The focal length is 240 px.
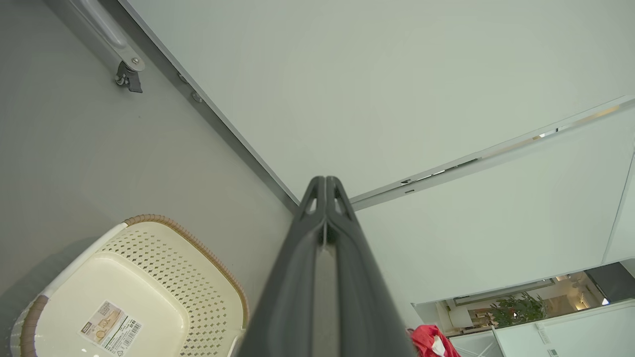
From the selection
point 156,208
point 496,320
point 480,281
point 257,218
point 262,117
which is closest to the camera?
point 156,208

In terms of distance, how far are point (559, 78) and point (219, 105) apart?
0.94 m

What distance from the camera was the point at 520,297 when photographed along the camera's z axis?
149.72 inches

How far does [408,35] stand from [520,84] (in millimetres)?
344

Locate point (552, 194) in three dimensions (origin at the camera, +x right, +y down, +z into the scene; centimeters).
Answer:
(86.7, 8.4, 86.3)

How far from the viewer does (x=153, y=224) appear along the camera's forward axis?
371 mm

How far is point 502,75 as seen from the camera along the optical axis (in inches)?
24.46

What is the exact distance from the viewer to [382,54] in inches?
23.80

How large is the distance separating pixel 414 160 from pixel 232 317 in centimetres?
67.5

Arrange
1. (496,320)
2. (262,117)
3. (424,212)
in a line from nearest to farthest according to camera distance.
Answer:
(262,117) < (424,212) < (496,320)

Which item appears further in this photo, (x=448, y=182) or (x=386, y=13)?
(x=448, y=182)

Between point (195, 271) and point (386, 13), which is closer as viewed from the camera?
point (195, 271)

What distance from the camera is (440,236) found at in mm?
1043

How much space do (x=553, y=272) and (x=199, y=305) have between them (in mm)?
1608

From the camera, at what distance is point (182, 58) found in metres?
0.63

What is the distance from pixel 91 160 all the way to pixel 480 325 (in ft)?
17.44

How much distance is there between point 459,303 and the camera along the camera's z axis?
4135 millimetres

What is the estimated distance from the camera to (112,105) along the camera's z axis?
1.704 ft

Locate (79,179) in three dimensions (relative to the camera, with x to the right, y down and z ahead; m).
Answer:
(-0.431, 0.013, 0.422)

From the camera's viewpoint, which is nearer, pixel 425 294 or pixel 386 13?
pixel 386 13

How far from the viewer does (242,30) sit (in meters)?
0.58

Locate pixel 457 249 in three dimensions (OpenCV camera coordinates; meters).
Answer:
(0.636, 0.355, 1.094)

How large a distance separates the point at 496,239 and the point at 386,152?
70.2cm
